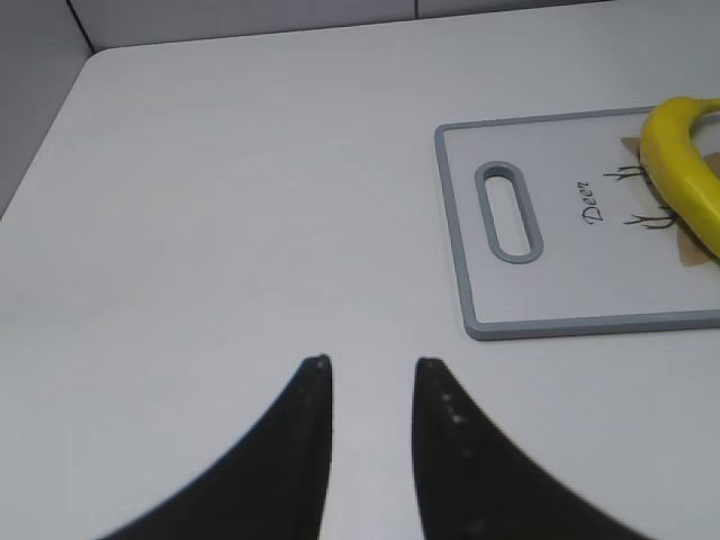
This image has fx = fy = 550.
Tool tip moves 0.2 m along its heading. Still short of the cutting board near (x=484, y=282) afterwards? Answer in JSON. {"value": true}
Tool tip moves 0.7 m along its heading. Still short of the plastic banana near (x=689, y=158) afterwards? Answer in JSON. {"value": false}
The gripper needs to line up with the cutting board near (x=484, y=282); what side-to-side move does that take (metres)? Roughly is fine. Answer in JSON. Use signs: + is right. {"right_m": 0.09}
How far do I shift left or right to line up with the plastic banana near (x=689, y=158) (metres)? Roughly is fine. Answer in JSON. Positive means right. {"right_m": 0.24}
